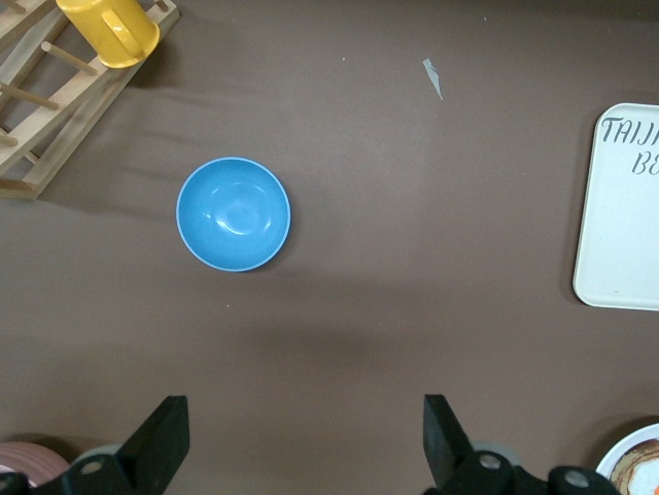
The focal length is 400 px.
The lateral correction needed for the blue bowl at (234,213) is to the left.
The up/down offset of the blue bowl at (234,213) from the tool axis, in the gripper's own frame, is 8 centimetres up.
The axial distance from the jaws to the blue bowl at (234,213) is 35 centimetres.
